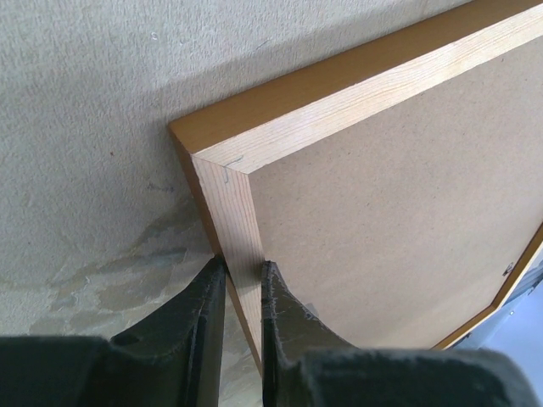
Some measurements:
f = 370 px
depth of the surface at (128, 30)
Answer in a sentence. It's 0.089 m away.
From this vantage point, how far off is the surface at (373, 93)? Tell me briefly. 0.118 m from the camera.
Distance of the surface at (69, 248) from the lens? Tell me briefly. Roughly 0.117 m.
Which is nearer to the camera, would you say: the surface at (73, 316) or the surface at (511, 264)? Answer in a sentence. The surface at (73, 316) is nearer the lens.
